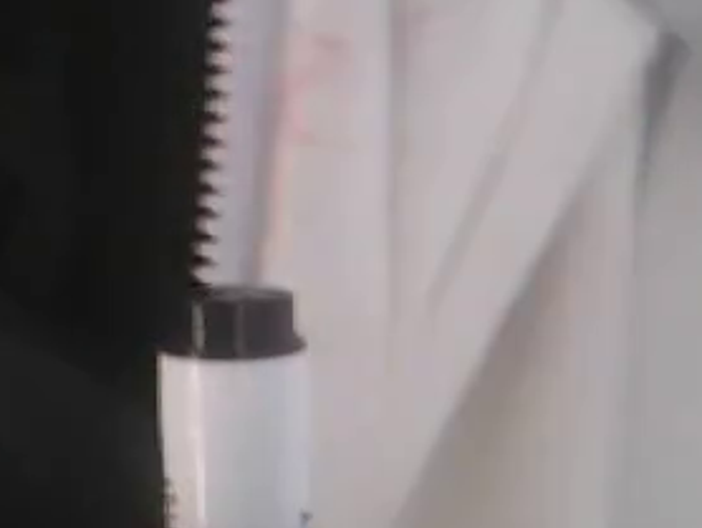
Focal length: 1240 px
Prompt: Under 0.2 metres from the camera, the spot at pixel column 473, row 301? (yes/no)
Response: No.

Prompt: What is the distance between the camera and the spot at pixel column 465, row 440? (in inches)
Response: Approximately 10.5 inches.

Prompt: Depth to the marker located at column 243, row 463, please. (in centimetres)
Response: 10.5 centimetres, roughly.

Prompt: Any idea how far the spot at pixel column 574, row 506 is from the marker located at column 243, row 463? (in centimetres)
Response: Somewhere around 17.8 centimetres.

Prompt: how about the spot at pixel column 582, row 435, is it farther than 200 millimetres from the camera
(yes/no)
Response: Yes.

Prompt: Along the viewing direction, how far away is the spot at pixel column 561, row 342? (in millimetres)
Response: 271 millimetres, roughly.

